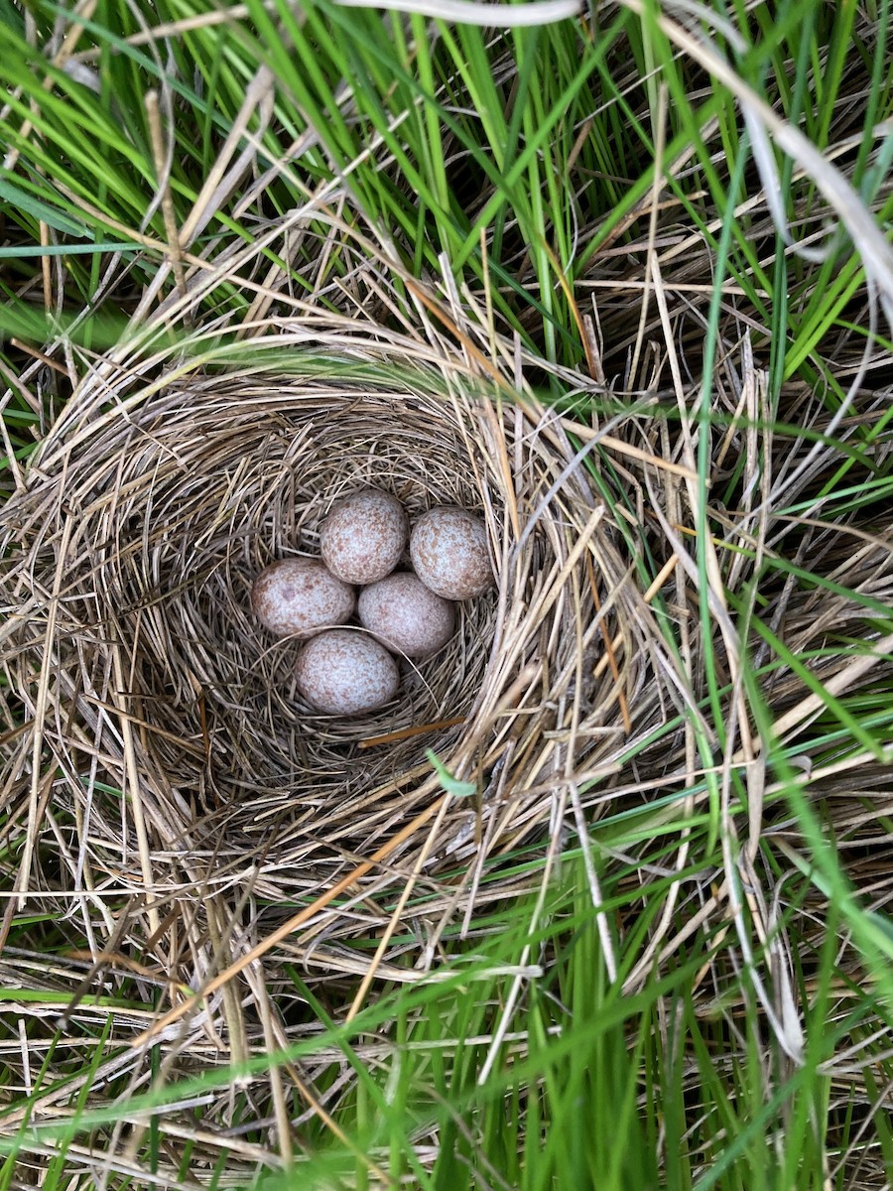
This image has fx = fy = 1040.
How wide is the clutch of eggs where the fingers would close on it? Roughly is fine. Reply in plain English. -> Side to side, the width of the clutch of eggs is about 4cm.
